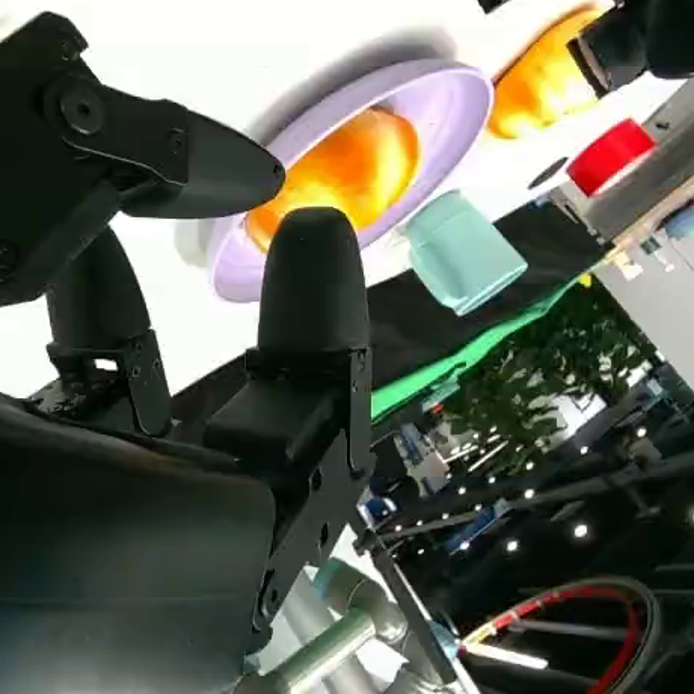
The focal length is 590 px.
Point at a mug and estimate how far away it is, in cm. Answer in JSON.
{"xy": [466, 257], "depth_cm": 52.0}
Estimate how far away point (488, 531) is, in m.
4.741
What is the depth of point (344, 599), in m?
1.340
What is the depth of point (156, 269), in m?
0.333
